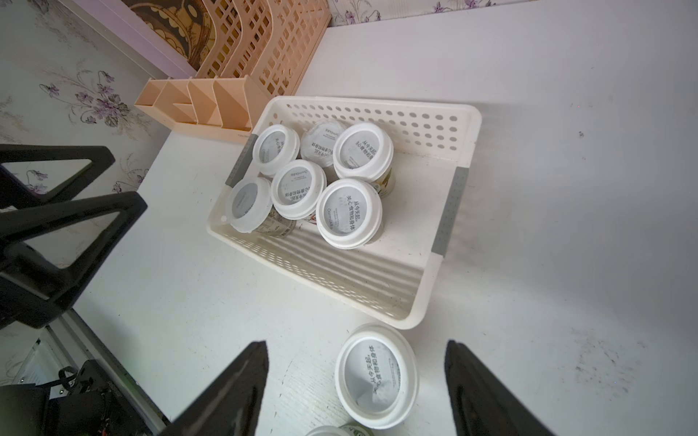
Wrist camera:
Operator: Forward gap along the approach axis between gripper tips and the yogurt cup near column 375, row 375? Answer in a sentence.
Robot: Moving straight along its axis, the tool tip reaches the level of the yogurt cup near column 375, row 375 after 7.1 centimeters.
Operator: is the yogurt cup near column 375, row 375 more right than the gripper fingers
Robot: Yes
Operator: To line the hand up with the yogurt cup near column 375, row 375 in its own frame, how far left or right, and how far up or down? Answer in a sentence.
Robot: In the tool frame, pointing the fingers straight at the yogurt cup near column 375, row 375 calls for a shift of 2.0 centimeters to the right and 12.3 centimeters down.
